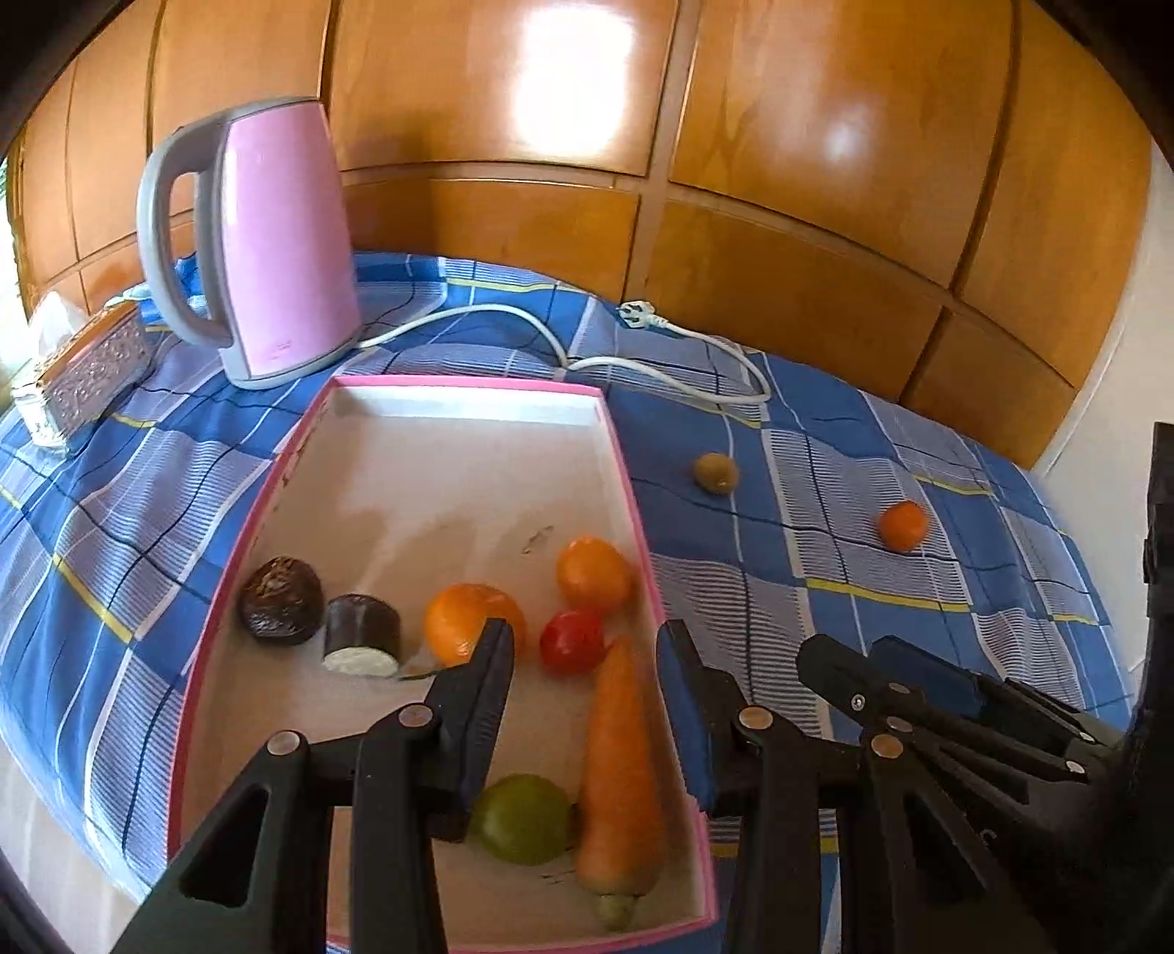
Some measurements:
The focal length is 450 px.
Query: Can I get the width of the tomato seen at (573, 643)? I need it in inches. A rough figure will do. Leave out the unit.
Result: 1
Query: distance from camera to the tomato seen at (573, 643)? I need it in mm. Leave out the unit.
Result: 167
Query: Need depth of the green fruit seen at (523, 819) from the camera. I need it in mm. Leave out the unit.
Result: 116
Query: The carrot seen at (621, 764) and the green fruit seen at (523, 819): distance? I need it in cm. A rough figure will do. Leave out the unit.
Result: 4
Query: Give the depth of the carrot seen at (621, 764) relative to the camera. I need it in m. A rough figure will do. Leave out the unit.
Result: 0.14
